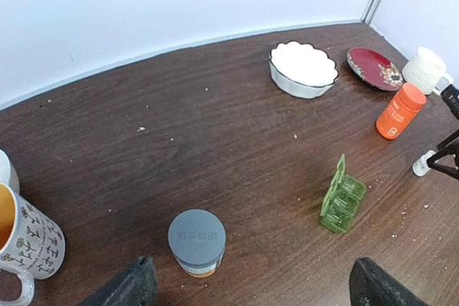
Prompt: Identify whether the patterned mug @ (28, 244) is left or right of the gripper in the image. Return JSON.
Response: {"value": "left"}

Prompt: Homework: in the wrist camera image, how far above or below the gripper axis is the patterned mug @ (28, 244), in inches? Return JSON. Count up as positive.
Response: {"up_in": -3.6}

Prompt: What's the approach-axis offset to the patterned mug @ (28, 244) from the fingertips, in inches? Return JSON.
Response: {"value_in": 2.5}

